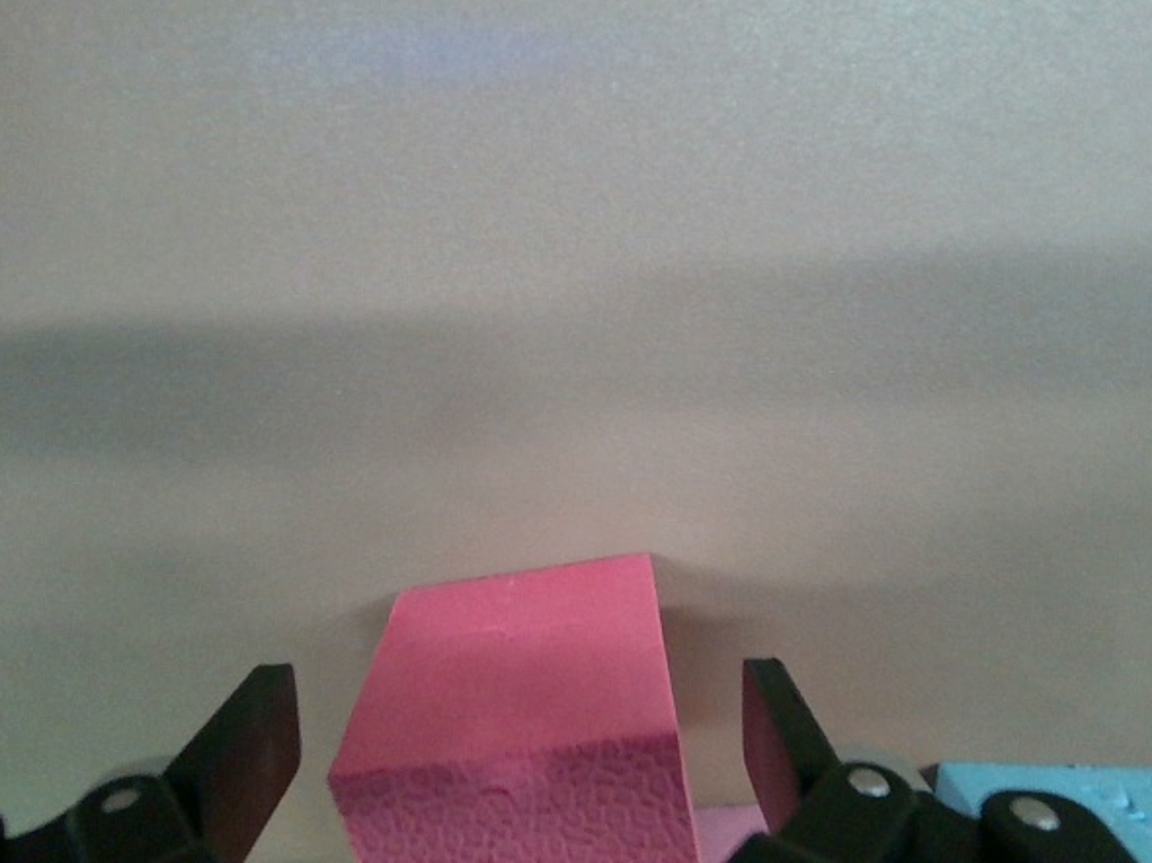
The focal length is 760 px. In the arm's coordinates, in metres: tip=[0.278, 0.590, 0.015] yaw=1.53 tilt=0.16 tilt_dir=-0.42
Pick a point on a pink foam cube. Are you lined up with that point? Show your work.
Pink foam cube: at (514, 737)
Spot straight below the gripper: (523, 672)
Error right in the image ≈ 0.003 m
Error up in the image ≈ 0.010 m, ignoring height (the point only appears below the landing spot because of the viewpoint)
Image right, in the arm's axes = (cos(yaw), sin(yaw)) = (cos(1.53), sin(1.53)) = (0.041, 0.999)
Image up, in the arm's axes = (-sin(yaw), cos(yaw)) = (-0.999, 0.041)
Move = error right × image right + error up × image up = 0.003 × (0.041, 0.999) + 0.010 × (-0.999, 0.041) = (-0.010, 0.003) m
New position = tip + move = (0.278, 0.590) + (-0.010, 0.003) = (0.268, 0.593) m
Length of the move = √((-0.010)² + 0.003²) = 0.010 m
Lined up (within 0.02 m)? 0.010 < 0.02, so yes
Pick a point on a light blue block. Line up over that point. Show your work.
Light blue block: at (1143, 805)
Spot straight below the gripper: (523, 672)
Error right in the image ≈ 0.145 m
Error up in the image ≈ -0.040 m
Image right, in the arm's axes = (cos(yaw), sin(yaw)) = (cos(1.53), sin(1.53)) = (0.041, 0.999)
Image up, in the arm's axes = (-sin(yaw), cos(yaw)) = (-0.999, 0.041)
Move = error right × image right + error up × image up = 0.145 × (0.041, 0.999) + (-0.040) × (-0.999, 0.041) = (0.046, 0.143) m
New position = tip + move = (0.278, 0.590) + (0.046, 0.143) = (0.324, 0.733) m
Length of the move = √(0.046² + 0.143²) = 0.150 m
Lined up already (within 0.02 m)? 0.150 ≥ 0.02, so no
